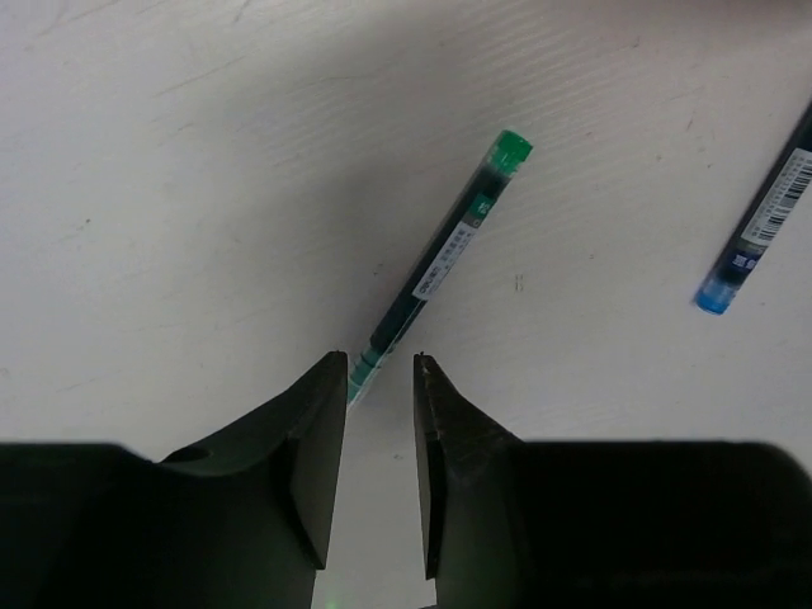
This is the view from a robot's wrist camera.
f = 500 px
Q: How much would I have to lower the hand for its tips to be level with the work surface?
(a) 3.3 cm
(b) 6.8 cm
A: (a)
